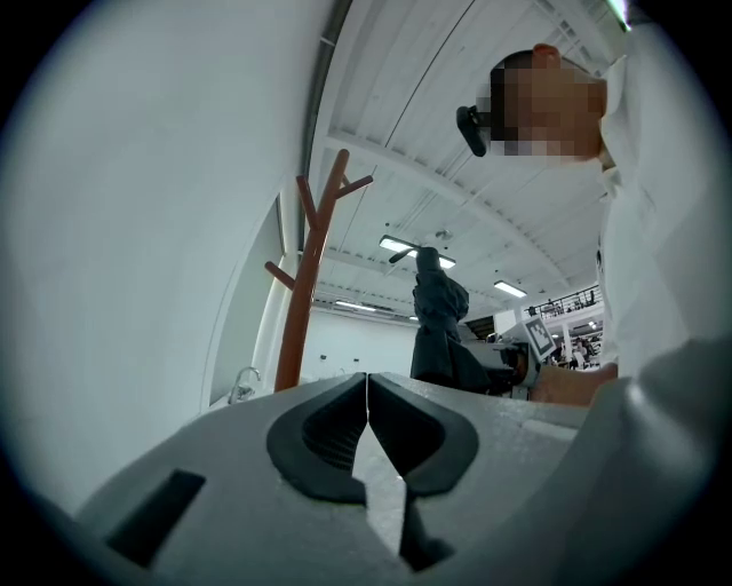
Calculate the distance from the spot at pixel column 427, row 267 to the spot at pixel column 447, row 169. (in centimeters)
Just about 175.3 cm.

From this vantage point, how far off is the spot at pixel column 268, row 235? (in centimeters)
161.3 cm or so.

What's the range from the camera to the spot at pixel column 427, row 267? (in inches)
About 10.0 in from the camera.

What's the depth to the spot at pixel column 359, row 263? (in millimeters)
That's 3094 mm.

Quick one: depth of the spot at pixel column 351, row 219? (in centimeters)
221.3 cm.

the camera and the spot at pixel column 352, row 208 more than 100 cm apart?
Yep.

